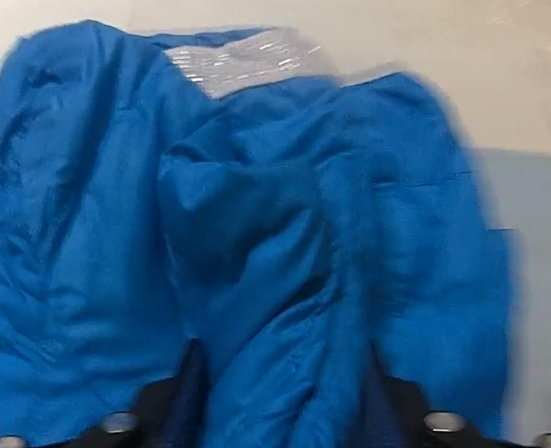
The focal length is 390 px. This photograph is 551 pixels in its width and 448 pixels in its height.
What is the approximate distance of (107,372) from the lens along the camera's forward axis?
0.119m

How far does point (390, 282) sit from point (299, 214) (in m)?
0.049

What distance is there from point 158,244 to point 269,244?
0.041 meters

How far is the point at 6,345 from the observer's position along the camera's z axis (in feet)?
0.396

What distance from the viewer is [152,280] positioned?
0.131m

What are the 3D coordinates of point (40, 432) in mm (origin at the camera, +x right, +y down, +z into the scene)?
(-83, 71, 104)

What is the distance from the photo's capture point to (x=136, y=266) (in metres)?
0.129

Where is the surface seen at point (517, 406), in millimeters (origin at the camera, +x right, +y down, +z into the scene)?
(156, 116, 196)

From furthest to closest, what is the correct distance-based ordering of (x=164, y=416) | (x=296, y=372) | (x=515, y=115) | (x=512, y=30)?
(x=512, y=30)
(x=515, y=115)
(x=296, y=372)
(x=164, y=416)

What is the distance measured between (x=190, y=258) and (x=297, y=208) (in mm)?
40

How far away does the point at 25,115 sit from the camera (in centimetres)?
15.3

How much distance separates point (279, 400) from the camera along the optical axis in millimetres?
108

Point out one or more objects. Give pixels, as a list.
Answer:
- bright blue padded jacket [79, 260]
- silver collar band [244, 63]

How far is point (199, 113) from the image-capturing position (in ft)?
0.507

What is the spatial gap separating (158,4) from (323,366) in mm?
298

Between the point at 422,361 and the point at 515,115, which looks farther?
the point at 515,115

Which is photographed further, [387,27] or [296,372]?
[387,27]

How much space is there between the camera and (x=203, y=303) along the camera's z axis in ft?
0.429
